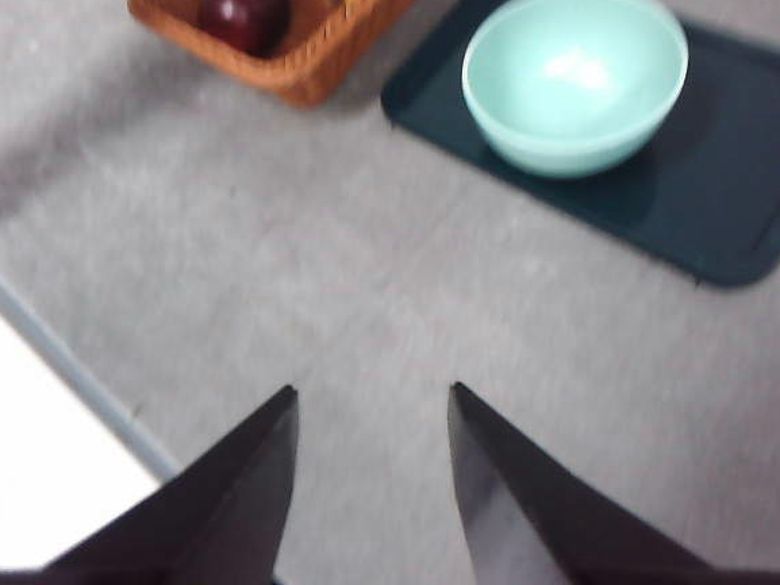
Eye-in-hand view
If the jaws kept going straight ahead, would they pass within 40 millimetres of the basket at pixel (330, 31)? no
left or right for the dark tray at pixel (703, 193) right
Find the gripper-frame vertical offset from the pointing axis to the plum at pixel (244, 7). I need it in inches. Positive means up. 3.2
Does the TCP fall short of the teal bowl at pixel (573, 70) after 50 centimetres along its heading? no
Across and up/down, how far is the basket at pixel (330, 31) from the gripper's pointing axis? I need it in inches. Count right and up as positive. -1.0, 2.6
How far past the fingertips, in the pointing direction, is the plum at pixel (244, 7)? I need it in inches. 14.6
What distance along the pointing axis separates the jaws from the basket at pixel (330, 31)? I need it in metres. 0.321
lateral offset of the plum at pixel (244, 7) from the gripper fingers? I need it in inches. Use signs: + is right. -3.6
